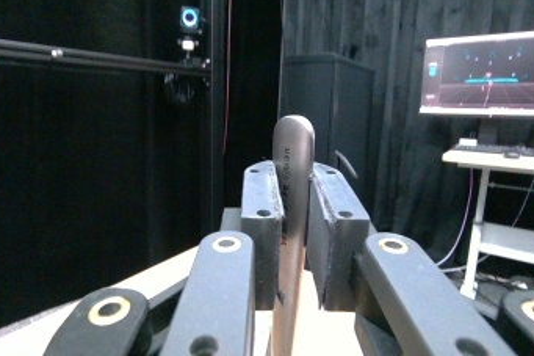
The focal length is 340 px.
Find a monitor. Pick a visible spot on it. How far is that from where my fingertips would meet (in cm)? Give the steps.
Where the fingertips would meet: pixel (287, 187), depth ≈ 11.2 cm
Monitor: pixel (519, 74), depth ≈ 143.9 cm
Ahead = object depth - fingertip depth = 143.9 - 11.2 = 132.7 cm
Right of the fingertips ≈ 109.2 cm
Down from the fingertips ≈ -40.3 cm
Total distance = √(ahead² + right² + down²) = √(132.7² + 109.2² + (-40.3)²) = 176.5 cm
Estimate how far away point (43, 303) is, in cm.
112.4
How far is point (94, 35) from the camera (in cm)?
115.6
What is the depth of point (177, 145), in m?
1.50
